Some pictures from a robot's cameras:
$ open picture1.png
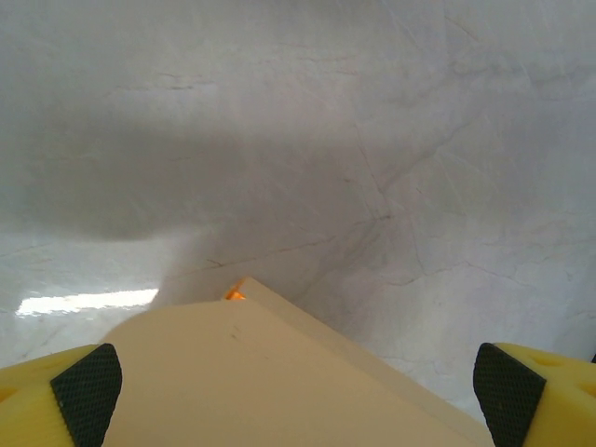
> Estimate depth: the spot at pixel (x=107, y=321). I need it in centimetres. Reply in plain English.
The spot at pixel (x=107, y=321) sits about 16.1 cm away.
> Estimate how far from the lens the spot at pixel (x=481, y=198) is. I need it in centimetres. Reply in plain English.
That's 23.2 cm.
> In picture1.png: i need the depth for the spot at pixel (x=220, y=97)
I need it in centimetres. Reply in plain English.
About 14.5 cm.
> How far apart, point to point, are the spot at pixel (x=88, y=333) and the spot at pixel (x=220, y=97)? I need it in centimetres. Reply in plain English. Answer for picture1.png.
~11.7 cm
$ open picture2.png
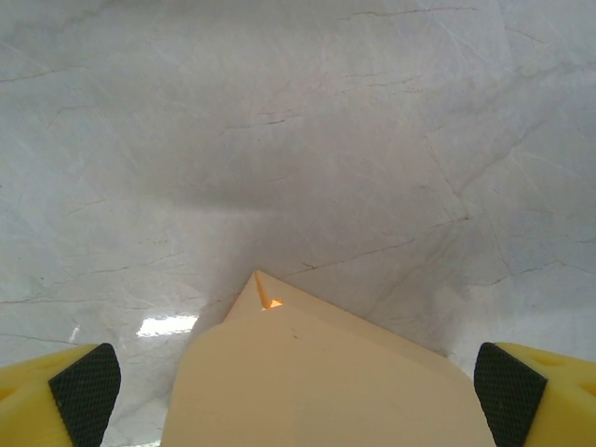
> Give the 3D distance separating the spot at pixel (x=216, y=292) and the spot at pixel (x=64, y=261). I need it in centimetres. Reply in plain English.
approx 7.3 cm
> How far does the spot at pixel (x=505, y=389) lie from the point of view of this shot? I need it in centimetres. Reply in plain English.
I'd say 8.1 cm.
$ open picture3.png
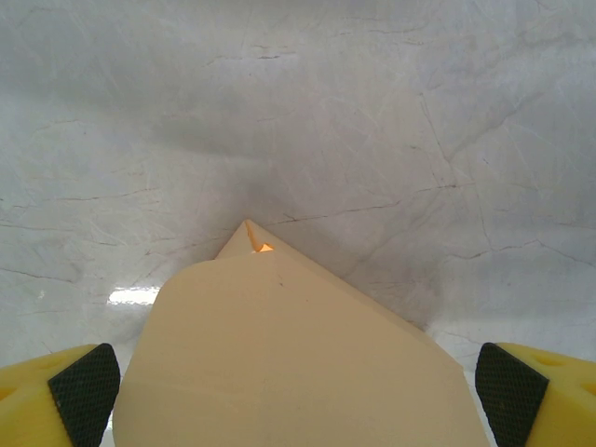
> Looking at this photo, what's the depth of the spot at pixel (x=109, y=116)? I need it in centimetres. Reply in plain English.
The camera is 15.7 cm from the spot at pixel (x=109, y=116).
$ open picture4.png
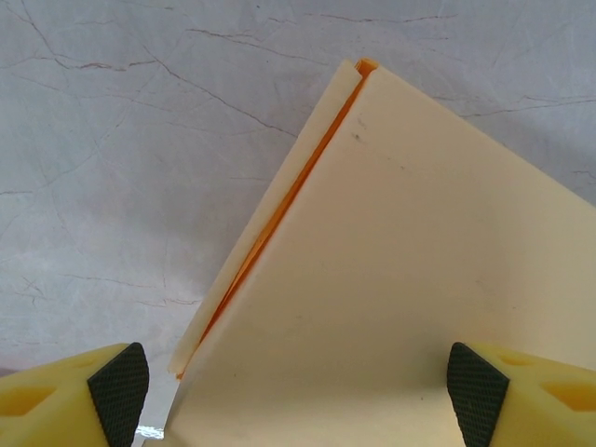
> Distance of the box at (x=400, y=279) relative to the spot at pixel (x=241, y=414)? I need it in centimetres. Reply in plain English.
Close to 5.3 cm.
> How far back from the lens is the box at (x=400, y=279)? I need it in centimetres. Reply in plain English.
Estimated at 9.3 cm.
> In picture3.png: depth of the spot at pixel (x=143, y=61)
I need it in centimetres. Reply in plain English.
The depth is 15.3 cm.
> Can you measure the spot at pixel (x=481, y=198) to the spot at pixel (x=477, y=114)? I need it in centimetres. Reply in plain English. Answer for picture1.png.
About 5.6 cm apart.
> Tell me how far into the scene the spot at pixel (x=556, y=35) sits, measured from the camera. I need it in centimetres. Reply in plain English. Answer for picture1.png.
Close to 20.6 cm.
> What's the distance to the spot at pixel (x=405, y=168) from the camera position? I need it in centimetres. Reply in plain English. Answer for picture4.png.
8.9 cm, roughly.
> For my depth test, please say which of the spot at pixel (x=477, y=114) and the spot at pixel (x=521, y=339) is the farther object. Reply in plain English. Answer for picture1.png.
I'd go with the spot at pixel (x=521, y=339).
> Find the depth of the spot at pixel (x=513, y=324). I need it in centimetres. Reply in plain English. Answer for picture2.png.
25.0 cm or so.
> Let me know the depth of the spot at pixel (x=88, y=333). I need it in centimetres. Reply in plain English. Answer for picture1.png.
16.0 cm from the camera.
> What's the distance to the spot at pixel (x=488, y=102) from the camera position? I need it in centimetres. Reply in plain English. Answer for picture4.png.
12.7 cm, roughly.
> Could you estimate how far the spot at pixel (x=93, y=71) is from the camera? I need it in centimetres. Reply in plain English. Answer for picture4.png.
About 12.8 cm.
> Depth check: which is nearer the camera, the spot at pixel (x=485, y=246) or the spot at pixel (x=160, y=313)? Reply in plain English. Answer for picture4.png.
the spot at pixel (x=485, y=246)
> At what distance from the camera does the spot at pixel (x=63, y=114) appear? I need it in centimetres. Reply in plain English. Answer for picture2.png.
Approximately 15.3 cm.
